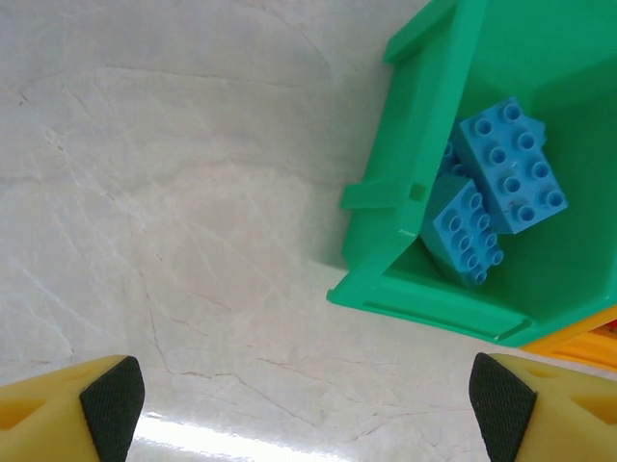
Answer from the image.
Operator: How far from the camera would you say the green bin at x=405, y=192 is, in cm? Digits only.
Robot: 14.5
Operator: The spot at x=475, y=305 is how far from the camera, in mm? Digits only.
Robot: 194
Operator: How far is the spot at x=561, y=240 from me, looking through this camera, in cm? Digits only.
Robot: 20.3
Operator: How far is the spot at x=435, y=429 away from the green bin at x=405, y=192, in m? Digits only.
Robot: 0.179
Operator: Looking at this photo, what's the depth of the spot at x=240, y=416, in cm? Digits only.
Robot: 21.1
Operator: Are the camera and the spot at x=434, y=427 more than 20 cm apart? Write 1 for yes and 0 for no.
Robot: 1
